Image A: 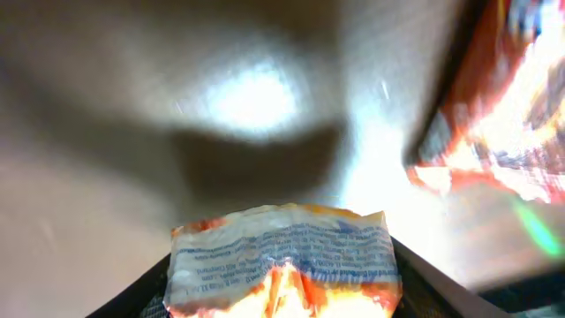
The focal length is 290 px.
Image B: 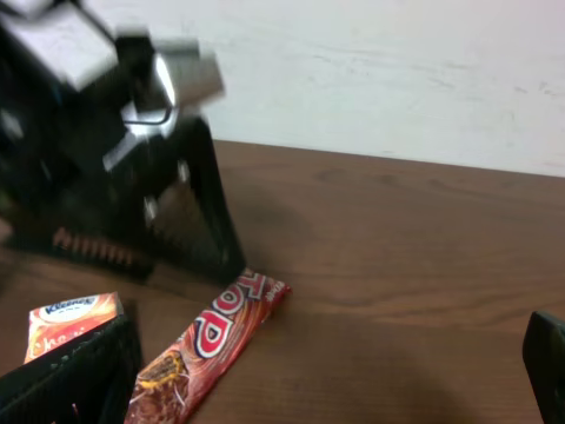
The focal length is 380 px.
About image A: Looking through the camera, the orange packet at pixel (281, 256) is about 6.3 centimeters away.
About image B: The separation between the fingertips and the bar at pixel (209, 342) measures 19.3 centimeters.
